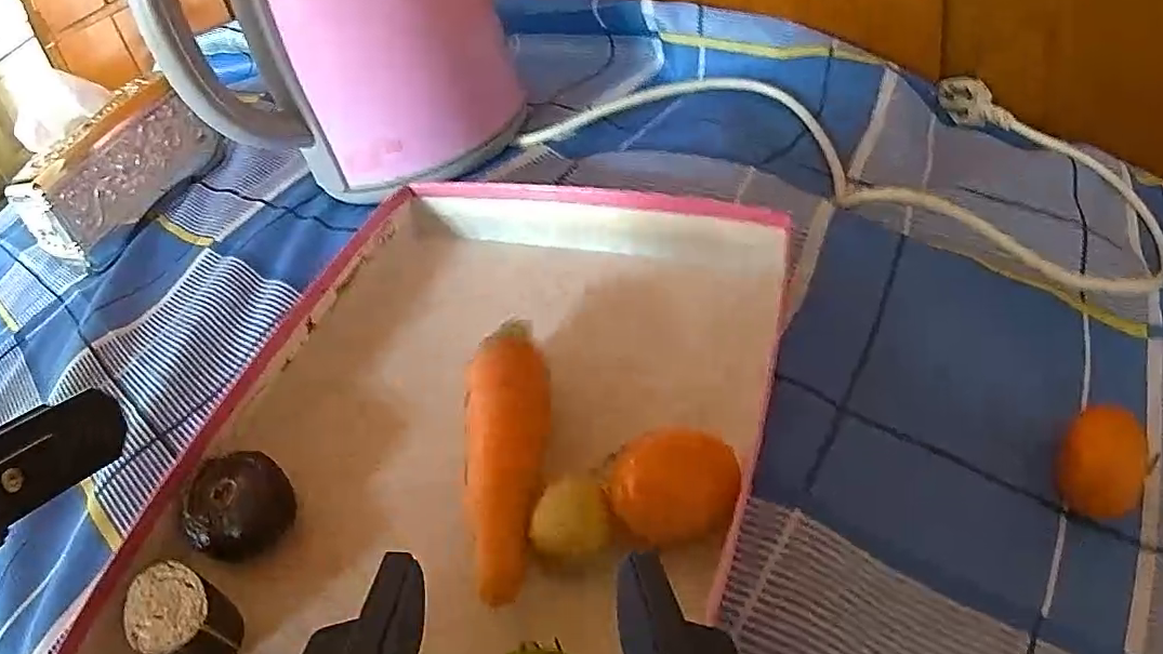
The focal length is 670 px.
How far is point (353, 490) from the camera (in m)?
0.235
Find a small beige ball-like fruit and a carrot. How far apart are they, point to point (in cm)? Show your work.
Small beige ball-like fruit: pixel (572, 518), depth ~ 18.7 cm
Carrot: pixel (506, 415), depth ~ 21.0 cm
Offset in the image plane ~ 3.4 cm
Depth offset = 21.0 - 18.7 = 2.3 cm
Distance = sqrt(offset in the image plane**2 + depth offset**2) = sqrt(3.4**2 + 2.3**2) = 4.1 cm
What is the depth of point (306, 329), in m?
0.273
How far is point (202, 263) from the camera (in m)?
0.388
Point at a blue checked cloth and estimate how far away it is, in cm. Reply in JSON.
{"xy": [914, 582], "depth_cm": 17.2}
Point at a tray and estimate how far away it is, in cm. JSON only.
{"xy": [650, 298], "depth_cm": 26.3}
